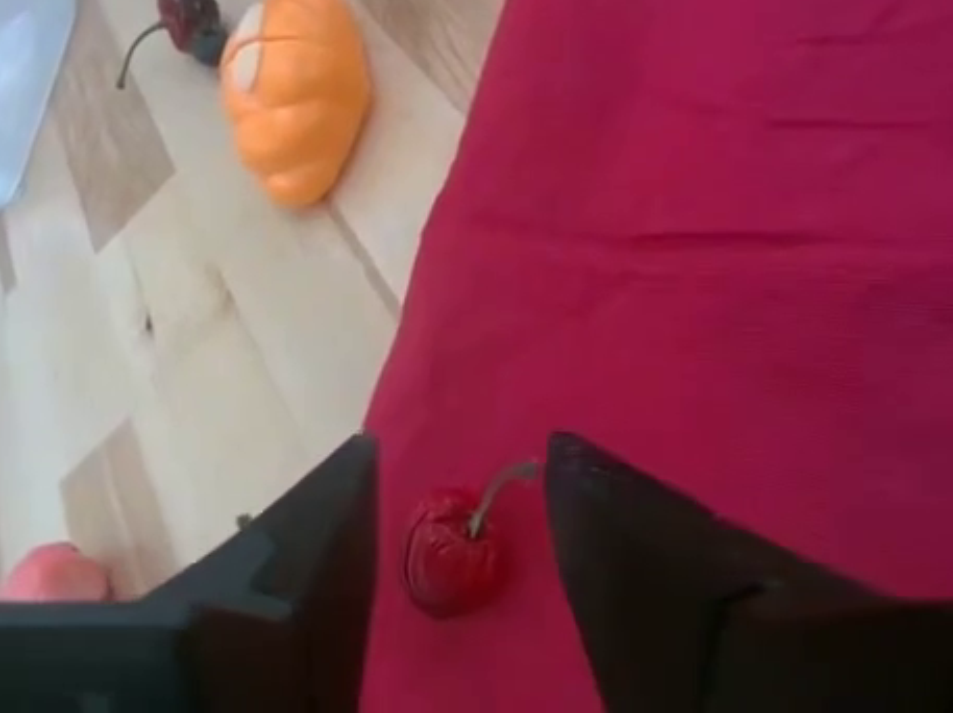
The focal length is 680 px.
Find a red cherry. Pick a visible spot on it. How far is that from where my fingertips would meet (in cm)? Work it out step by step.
Where the fingertips would meet: at (465, 457), depth: about 10.9 cm
Red cherry: at (447, 553), depth: about 13.7 cm
Forward = object depth - fingertip depth = 13.7 - 10.9 = 2.8 cm
Right of the fingertips: about -0.1 cm
Down from the fingertips: about 2.4 cm
Total distance = sqrt(forward^2 + right^2 + down^2) = sqrt(2.8^2 + (-0.1)^2 + 2.4^2) = 3.7 cm
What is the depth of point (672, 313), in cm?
13.7
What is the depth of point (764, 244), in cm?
13.1
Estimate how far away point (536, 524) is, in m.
0.138
